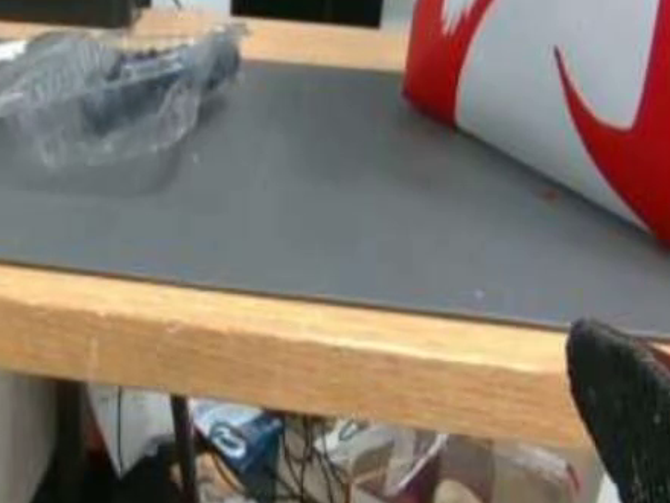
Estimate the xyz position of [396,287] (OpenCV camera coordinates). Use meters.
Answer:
(0.021, 0.010, 0.280)

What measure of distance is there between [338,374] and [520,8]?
219 mm

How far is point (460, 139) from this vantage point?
1.555 feet

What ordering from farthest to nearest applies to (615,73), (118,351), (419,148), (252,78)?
1. (252,78)
2. (419,148)
3. (615,73)
4. (118,351)

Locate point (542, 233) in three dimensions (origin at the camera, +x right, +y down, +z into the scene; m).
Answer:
(0.089, -0.005, 0.347)

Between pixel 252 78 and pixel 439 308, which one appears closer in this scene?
pixel 439 308

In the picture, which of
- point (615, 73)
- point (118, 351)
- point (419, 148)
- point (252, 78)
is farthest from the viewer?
point (252, 78)

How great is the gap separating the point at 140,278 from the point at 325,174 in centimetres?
14.3

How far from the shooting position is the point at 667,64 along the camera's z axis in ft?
1.083

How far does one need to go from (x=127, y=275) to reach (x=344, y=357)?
0.082 m

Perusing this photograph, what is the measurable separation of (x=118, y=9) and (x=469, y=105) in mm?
407

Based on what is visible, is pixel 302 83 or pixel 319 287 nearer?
pixel 319 287

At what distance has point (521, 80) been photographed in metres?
0.412

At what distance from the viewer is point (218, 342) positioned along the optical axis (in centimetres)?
24.3

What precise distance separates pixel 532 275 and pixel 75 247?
0.585 ft

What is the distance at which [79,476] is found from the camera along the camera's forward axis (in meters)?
1.177

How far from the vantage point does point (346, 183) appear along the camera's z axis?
0.377 metres

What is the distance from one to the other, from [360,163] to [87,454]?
37.59 inches

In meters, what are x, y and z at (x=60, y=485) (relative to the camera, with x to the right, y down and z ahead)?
(-0.464, 0.298, 1.169)

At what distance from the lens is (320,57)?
68.8 cm

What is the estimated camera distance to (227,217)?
0.319 m

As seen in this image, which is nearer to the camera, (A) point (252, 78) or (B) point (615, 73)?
(B) point (615, 73)

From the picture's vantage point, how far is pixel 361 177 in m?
0.389
